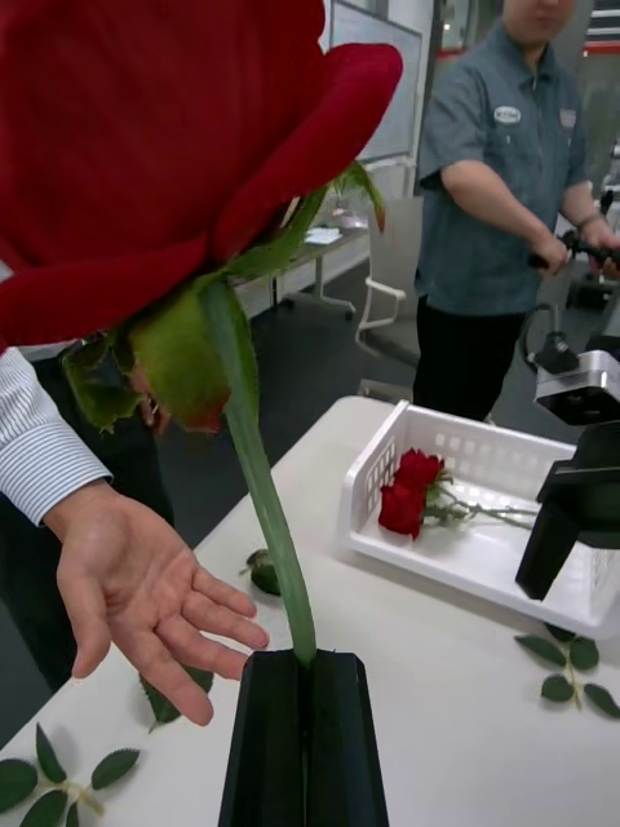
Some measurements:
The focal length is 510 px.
the red rose near (401,509) grip opening (mm) = 59
3D distance between the red flower near (119,157) and the red rose near (401,509) (mm) = 683
farthest of the red flower near (119,157) and the red rose near (401,509) = red rose
